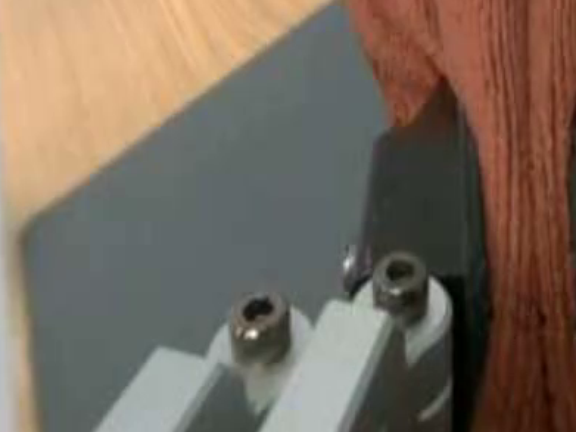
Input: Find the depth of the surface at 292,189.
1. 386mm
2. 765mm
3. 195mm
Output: 1
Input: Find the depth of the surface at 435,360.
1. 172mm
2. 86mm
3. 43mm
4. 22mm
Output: 2
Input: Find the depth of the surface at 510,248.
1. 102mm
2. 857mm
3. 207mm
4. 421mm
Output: 1
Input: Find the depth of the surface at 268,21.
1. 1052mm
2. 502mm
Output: 2
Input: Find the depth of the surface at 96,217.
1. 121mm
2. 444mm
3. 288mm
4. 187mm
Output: 2
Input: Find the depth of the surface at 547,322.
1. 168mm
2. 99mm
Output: 2
